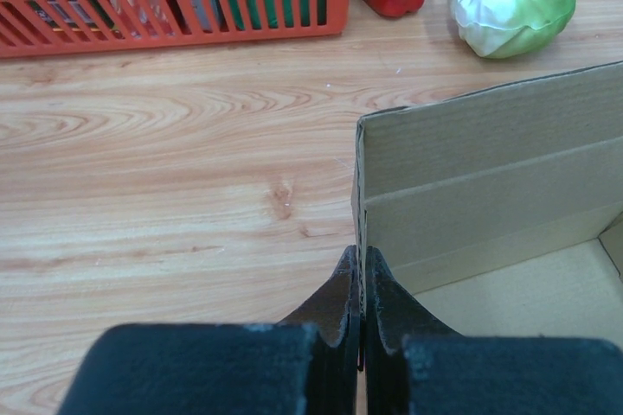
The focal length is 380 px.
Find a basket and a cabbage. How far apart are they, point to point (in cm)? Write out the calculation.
Basket: pixel (40, 26), depth ≈ 30.1 cm
Cabbage: pixel (509, 28), depth ≈ 29.0 cm
Difference in the image plane ≈ 37.7 cm
Depth difference = 30.1 - 29.0 = 1.1 cm
Distance = √(difference in the image plane² + depth difference²) = √(37.7² + 1.1²) = 37.7 cm
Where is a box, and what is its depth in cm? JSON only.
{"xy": [506, 173], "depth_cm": 13.9}
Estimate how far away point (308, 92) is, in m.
0.322
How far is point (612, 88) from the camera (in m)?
0.114
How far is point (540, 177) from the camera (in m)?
0.150
